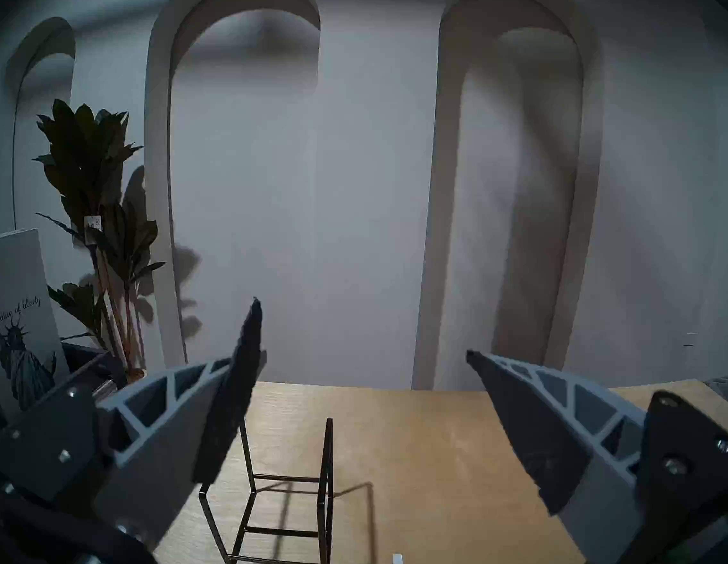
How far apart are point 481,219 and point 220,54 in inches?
60.39

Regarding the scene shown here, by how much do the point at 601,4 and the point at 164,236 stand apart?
2.44 meters

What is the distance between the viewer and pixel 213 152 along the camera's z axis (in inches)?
57.69

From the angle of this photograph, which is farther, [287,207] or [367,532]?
[287,207]

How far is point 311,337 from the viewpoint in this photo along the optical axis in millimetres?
1709

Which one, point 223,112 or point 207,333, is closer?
point 223,112

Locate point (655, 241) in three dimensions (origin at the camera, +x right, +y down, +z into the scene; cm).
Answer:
(147.2, -19.1, 133.7)

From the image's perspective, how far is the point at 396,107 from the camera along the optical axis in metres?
1.23

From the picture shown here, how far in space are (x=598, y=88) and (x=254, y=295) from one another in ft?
6.58

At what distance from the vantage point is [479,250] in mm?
1574

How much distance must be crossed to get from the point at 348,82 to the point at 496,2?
2.932ft

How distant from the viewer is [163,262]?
4.581 feet

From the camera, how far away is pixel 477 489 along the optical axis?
0.42 metres

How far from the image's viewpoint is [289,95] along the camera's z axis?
4.537ft

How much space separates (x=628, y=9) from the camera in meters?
1.04

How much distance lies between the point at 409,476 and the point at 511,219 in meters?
1.42

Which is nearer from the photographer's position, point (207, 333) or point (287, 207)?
point (287, 207)

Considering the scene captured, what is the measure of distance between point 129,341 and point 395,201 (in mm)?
1466

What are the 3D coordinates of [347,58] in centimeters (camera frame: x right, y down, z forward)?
(-6.8, -91.4, 117.3)

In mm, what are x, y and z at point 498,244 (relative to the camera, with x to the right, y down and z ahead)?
(692, -191, 1563)

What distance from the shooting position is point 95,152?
1096mm
